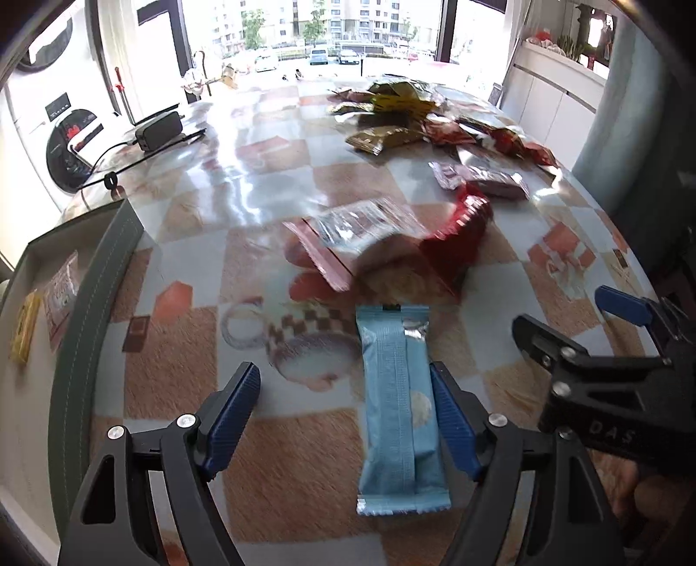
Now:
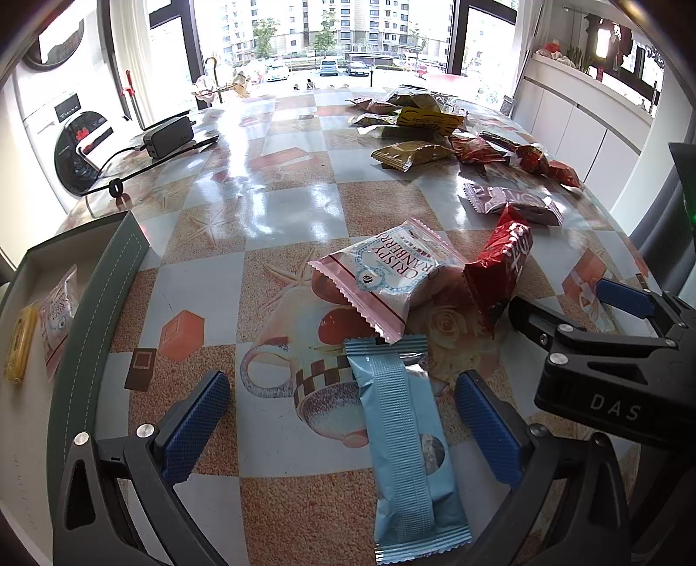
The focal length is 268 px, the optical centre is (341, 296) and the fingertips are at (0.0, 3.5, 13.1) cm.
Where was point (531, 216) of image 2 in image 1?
[498, 191]
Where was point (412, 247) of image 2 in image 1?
[374, 216]
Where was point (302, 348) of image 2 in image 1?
[273, 305]
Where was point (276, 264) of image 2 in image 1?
[254, 238]
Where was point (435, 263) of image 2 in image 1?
[391, 230]
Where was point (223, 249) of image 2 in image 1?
[209, 228]
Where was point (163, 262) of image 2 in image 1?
[156, 243]
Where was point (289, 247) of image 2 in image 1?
[266, 223]
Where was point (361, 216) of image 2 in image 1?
[332, 194]
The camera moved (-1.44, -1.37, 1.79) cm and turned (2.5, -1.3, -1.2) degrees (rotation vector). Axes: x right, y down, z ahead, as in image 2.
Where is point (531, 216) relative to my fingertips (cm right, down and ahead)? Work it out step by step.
Same point in image 1: (498, 191)
Lens distortion: too large to triangulate
Depth ≈ 17.1 cm
Right of the camera ≈ 15.6 cm
Down from the camera ≈ -6.6 cm
From the fingertips = (right, down, depth) − fingertips = (15.6, -6.6, 17.1) − (0.0, 3.5, 13.1) = (15.6, -10.1, 4.0) cm
If I closed now, would that point be between the fingertips? no
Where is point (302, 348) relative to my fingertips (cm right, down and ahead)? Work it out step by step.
Same point in image 1: (273, 305)
Lens distortion: small
Corrected for the turn = (273, 305) rotated by (-2.5, 1.3, 1.2) degrees = (279, 315)
Parallax in y = 315 − 348 = -33 px
Pixels from centre = 315 − 296 = 19 px
Depth = (focal length × move down − pixels from centre × move ahead) ÷ parallax = (268 × (-1.37) − 19 × 1.79) ÷ (-33) = (-367.16 − 34.01) ÷ (-33) = -401.17 ÷ (-33) = 12.2 cm
Right of the camera = (x − centre x) × depth ÷ focal length = (302 − 341) × 12.2 ÷ 268 = -1.8 cm
Down from the camera = (y − centre y) × depth ÷ focal length = (348 − 296) × 12.2 ÷ 268 = 2.4 cm
From the fingertips = (right, down, depth) − fingertips = (-1.8, 2.4, 12.2) − (0.0, 3.5, 13.1) = (-1.8, -1.1, -0.9) cm
If I closed now, would that point be between the fingertips? maybe
